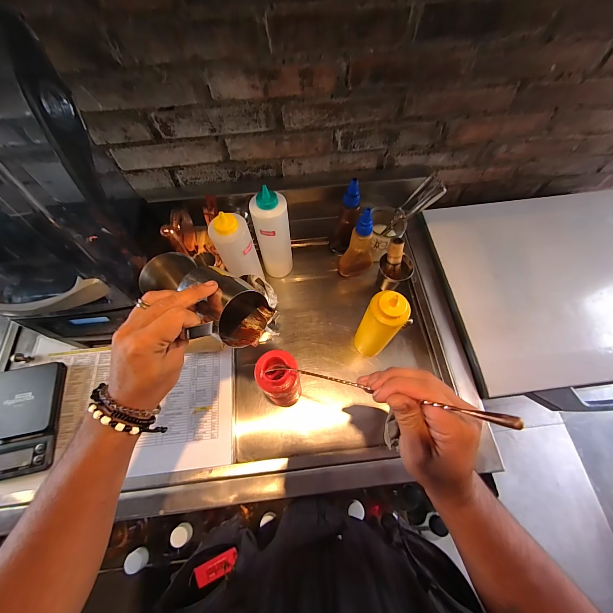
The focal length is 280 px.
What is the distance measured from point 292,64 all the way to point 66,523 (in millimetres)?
657

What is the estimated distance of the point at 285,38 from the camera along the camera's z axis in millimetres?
437

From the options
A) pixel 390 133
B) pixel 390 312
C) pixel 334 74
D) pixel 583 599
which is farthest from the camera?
pixel 390 133

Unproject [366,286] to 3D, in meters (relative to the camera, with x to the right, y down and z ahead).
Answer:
(0.150, -0.050, 0.713)

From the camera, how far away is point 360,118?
560 mm

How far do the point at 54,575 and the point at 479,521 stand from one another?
1.203 feet

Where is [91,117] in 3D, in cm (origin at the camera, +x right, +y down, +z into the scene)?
(-38.8, -34.1, 51.3)

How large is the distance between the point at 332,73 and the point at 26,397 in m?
0.81

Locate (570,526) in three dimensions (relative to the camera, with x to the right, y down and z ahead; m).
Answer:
(1.128, 0.940, 1.210)

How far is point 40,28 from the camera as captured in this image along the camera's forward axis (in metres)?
0.40

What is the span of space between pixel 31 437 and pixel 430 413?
68.5 centimetres

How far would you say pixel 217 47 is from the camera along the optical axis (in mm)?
435

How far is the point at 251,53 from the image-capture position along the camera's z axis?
1.460ft

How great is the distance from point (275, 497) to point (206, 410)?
7.76 inches

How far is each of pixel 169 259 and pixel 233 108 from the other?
1.007ft

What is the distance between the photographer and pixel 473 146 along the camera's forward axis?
641mm

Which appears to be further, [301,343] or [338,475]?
[301,343]

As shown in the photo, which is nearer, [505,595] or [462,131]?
[505,595]

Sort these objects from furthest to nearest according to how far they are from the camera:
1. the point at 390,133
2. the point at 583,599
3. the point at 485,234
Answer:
1. the point at 485,234
2. the point at 390,133
3. the point at 583,599

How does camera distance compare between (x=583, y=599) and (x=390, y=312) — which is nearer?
(x=583, y=599)

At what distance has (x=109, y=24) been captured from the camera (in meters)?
0.41

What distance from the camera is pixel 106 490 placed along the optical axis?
271 millimetres

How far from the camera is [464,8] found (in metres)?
0.42
